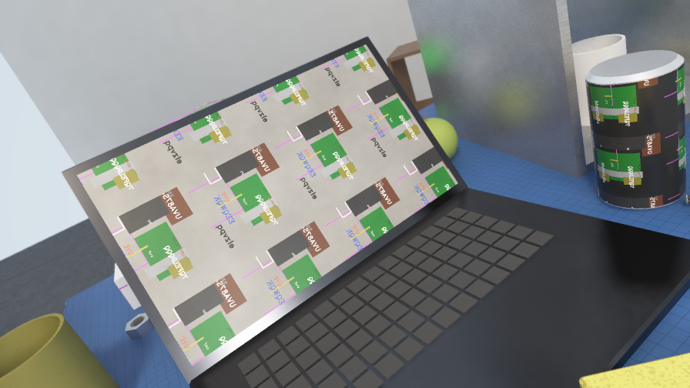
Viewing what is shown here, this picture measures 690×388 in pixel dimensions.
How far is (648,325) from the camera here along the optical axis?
0.261m

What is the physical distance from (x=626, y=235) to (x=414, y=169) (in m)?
0.207

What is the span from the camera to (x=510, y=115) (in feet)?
1.661

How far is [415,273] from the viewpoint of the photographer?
14.85 inches

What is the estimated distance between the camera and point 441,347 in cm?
29.7

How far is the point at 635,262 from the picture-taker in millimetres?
305

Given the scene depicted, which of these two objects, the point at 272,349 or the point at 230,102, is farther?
the point at 230,102

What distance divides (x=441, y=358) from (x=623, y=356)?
0.350 feet

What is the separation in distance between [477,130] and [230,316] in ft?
1.341

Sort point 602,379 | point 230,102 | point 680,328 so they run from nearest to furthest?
point 602,379 < point 680,328 < point 230,102

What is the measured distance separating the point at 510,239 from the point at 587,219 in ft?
0.211

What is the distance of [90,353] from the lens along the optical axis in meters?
0.358

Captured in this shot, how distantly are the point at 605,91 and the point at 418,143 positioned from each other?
7.50 inches

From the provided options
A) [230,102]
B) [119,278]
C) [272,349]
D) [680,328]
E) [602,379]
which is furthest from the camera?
[119,278]

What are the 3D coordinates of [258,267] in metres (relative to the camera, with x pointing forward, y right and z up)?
(0.394, -0.080, -0.068)

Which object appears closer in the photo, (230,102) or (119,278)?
(230,102)

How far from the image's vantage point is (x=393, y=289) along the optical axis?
36.9cm

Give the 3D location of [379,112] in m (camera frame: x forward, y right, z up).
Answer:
(0.475, 0.038, 0.091)

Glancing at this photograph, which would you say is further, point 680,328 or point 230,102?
point 230,102

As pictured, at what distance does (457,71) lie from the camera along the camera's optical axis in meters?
0.576

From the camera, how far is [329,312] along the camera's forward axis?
37.1 cm

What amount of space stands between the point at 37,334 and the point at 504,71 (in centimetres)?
52.8

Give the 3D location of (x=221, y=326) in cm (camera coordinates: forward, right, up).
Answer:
(37.2, -10.8, -11.6)
